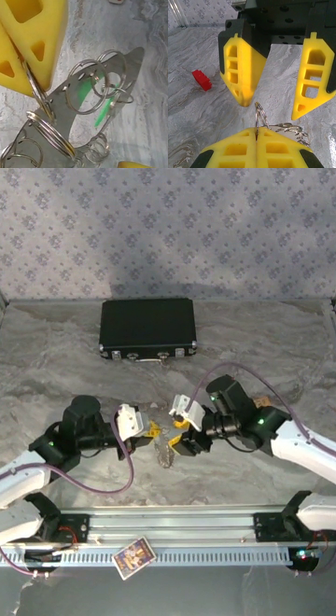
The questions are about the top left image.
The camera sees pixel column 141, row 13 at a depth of 13in.
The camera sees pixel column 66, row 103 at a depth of 5in.
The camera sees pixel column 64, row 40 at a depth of 12in.
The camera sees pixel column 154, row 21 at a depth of 13in.
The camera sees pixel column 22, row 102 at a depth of 11in.
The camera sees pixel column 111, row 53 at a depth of 12in.
